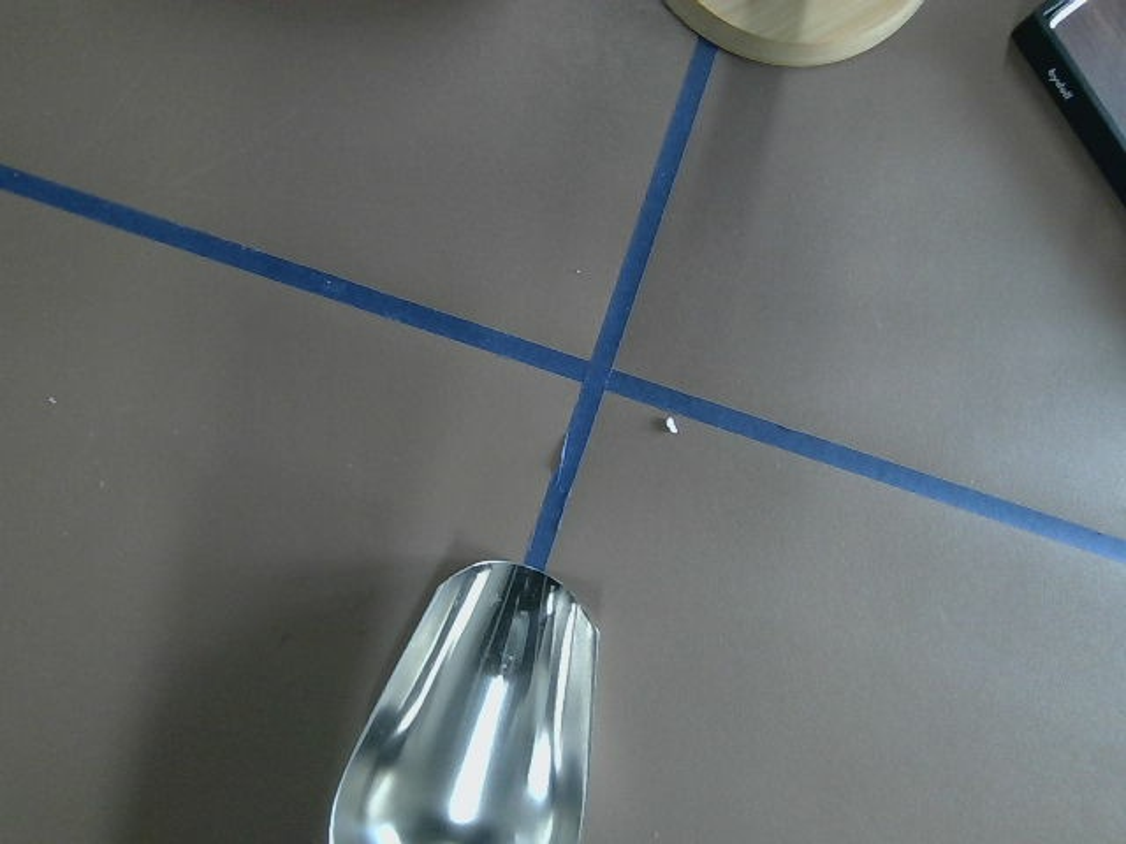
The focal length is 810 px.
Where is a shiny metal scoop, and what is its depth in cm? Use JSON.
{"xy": [470, 755], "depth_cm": 32.3}
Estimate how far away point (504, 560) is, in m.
0.35
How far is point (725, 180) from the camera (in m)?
0.36
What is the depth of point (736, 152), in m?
0.36
